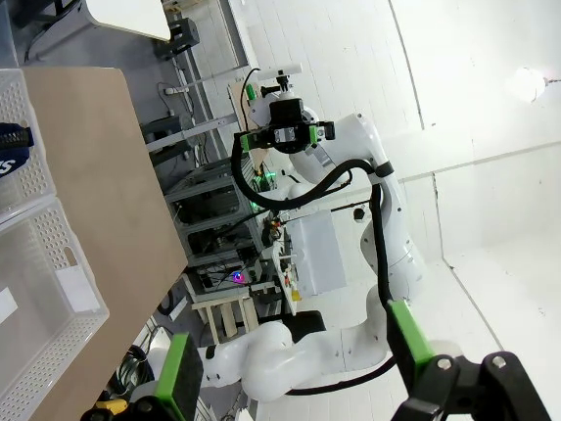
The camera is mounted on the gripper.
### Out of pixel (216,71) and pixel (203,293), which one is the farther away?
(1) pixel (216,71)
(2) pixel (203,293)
1

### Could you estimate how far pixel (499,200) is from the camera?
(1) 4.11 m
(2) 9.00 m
1

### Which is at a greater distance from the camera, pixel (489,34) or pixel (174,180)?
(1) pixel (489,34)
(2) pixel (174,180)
1

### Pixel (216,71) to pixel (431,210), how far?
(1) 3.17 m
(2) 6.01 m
1

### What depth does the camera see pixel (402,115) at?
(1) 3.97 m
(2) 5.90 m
1

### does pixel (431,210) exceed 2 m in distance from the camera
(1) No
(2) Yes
2

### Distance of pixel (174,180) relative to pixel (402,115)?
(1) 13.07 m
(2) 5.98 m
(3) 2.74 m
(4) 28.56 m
3

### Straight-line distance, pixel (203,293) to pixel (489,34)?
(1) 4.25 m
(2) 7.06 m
1

